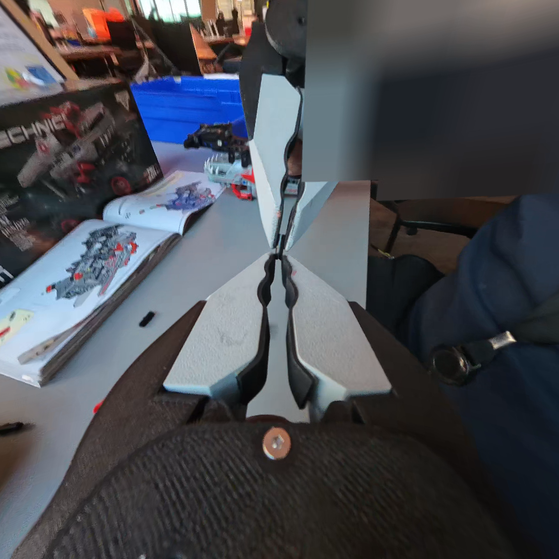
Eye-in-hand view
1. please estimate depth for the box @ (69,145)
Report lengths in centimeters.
27.9 cm
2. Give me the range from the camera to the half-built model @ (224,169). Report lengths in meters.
0.342 m
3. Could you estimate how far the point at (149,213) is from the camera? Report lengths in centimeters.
32.0 cm
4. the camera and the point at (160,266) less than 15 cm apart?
no
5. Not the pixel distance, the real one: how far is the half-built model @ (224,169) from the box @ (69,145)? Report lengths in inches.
7.1 in
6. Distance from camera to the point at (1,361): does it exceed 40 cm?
no
